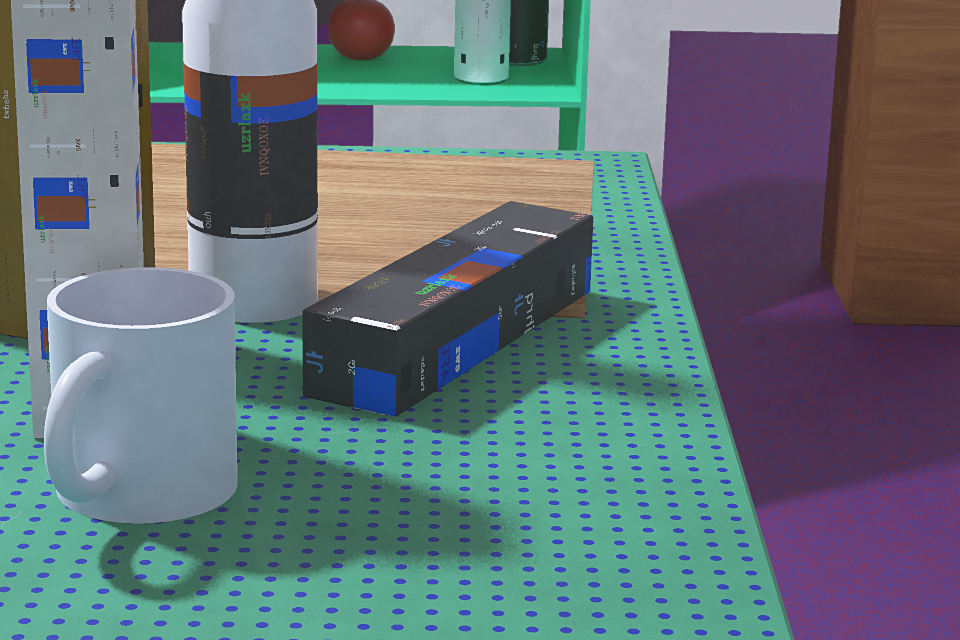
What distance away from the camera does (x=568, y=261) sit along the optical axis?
1.00 meters

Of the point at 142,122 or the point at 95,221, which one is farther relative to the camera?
the point at 142,122

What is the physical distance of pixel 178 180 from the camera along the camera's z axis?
47.15 inches

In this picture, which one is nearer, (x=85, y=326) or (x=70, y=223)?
(x=85, y=326)

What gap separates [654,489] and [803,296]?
2.88 metres

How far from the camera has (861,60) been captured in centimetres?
348.6

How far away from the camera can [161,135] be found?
14.902ft

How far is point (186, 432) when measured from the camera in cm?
77.6

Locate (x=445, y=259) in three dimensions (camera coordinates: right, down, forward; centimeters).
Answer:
(-1.5, -2.7, 95.1)

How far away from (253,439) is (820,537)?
199.2cm

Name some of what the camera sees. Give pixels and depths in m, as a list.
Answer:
- mug (142, 394): 0.765 m

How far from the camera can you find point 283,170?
96.4cm

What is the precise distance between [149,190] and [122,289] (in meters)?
0.14

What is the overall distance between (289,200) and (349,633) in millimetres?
310

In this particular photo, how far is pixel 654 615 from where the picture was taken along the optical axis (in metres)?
0.72

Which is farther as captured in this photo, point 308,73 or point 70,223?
point 308,73

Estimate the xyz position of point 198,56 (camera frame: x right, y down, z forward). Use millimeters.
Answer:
(-124, -116, 950)

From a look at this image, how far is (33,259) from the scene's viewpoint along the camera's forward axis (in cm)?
82.6
